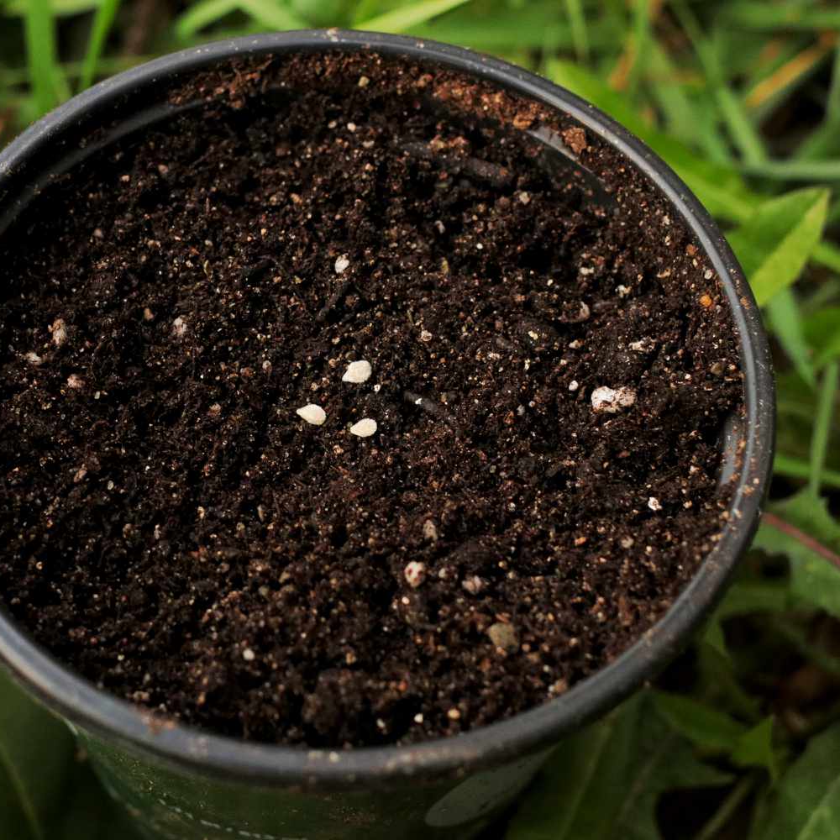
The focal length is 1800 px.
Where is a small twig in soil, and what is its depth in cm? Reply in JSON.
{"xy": [464, 165], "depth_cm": 28.6}
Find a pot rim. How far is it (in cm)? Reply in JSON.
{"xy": [306, 759], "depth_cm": 23.8}
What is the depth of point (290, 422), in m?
0.273
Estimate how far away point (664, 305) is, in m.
0.275
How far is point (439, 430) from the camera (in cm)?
27.1
